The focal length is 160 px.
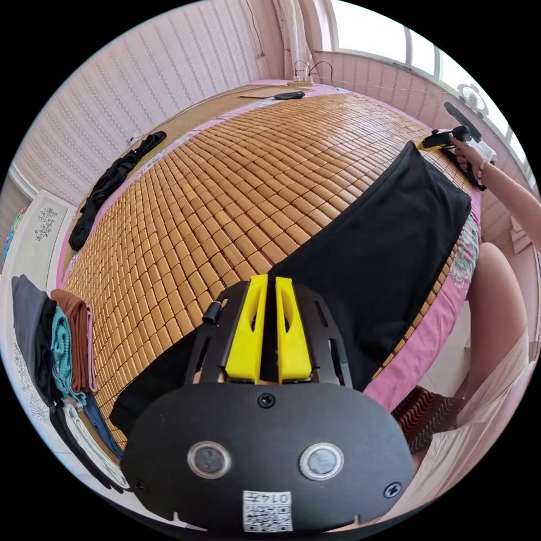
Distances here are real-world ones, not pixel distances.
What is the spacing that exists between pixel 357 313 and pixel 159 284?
33.9 cm

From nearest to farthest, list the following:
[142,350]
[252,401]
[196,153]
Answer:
1. [252,401]
2. [142,350]
3. [196,153]

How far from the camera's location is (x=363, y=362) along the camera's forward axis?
0.172 metres

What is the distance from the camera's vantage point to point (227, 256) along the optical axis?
0.835 ft

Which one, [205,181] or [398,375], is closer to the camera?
[398,375]

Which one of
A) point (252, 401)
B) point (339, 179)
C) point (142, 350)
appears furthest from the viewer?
point (339, 179)

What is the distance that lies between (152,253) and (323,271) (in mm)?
345

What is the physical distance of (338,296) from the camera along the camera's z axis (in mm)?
205

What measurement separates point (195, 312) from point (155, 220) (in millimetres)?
272

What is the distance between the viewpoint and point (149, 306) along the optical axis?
0.246 metres

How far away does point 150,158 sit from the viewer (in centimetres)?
49.8

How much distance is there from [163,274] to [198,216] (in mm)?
137

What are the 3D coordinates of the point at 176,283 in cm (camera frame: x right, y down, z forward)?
(-17.2, 1.4, 25.4)

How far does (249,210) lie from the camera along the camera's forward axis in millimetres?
284

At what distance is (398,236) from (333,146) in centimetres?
29.8

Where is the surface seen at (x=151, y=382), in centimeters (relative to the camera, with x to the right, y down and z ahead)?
(-21.4, 18.9, 19.2)

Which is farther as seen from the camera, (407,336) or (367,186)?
(367,186)

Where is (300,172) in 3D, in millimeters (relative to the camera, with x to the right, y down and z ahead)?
(59, -225, 304)

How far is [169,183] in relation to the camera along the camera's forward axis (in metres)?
0.363

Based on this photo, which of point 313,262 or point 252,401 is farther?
point 313,262

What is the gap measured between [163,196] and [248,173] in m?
0.250

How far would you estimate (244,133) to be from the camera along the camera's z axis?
1.287ft

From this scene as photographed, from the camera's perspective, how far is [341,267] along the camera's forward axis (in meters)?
0.218
